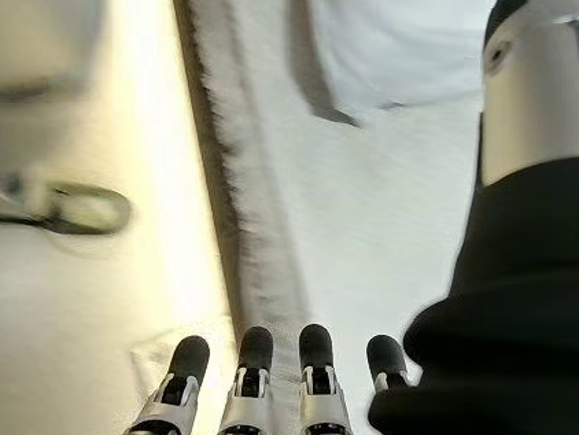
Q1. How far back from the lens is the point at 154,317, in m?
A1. 0.584 m

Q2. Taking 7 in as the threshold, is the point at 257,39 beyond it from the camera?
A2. yes

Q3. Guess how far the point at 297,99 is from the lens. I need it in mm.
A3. 380 mm

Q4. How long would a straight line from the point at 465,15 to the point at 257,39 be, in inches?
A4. 6.6 in

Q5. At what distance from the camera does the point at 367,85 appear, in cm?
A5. 36.2 cm

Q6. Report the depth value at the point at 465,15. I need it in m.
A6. 0.307 m

